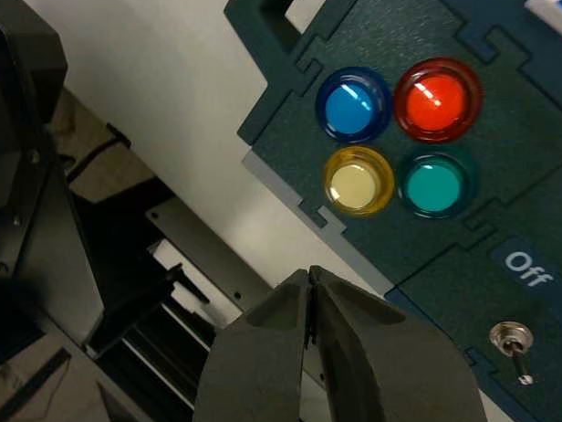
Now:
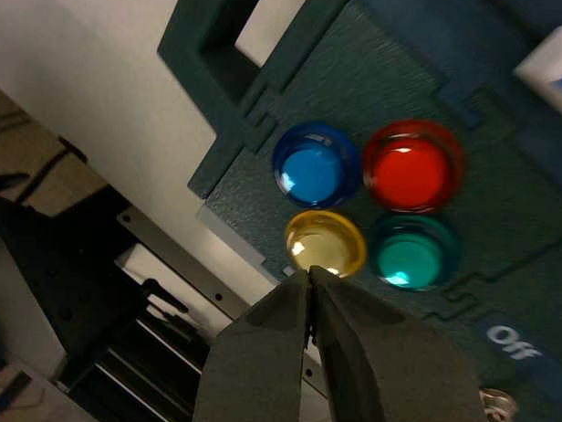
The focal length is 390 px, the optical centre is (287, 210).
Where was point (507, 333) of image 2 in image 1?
[523, 259]
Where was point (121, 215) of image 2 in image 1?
[150, 211]
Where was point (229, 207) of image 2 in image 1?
[274, 150]
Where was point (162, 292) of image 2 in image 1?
[186, 281]
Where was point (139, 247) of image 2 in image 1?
[165, 242]
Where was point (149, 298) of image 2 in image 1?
[174, 284]
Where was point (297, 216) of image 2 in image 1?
[335, 153]
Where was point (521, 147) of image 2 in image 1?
[530, 75]
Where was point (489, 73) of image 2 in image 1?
[502, 12]
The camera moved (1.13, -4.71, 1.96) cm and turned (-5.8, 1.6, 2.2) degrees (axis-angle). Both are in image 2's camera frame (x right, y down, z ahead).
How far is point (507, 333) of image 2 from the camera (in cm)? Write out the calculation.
Same point in image 1: (523, 259)
Lens distortion: small
With the camera's turn undone = (523, 259) rotated by (5.8, -1.6, -2.2) degrees = (508, 210)
Disparity in y = 210 - 333 = -123 px
Pixels from centre = 210 - 210 = 0 px
Depth = (focal length · move down - pixels from centre · move ahead) / disparity = (390 · (-4.71) - 0 · 1.96) / (-123) = (-1836.9 - 0) / (-123) = -1836.9 / (-123) = 14.9 cm
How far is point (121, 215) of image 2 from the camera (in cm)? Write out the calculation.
Same point in image 1: (150, 211)
Lens distortion: small
With the camera's turn undone = (150, 211) rotated by (5.8, -1.6, -2.2) degrees = (136, 177)
Disparity in y = 177 - 215 = -38 px
Pixels from centre = 177 - 210 = -33 px
Depth = (focal length · move down - pixels from centre · move ahead) / disparity = (390 · (-4.71) - (-33) · 1.96) / (-38) = (-1836.9 - (-64.68)) / (-38) = -1772.22 / (-38) = 46.6 cm
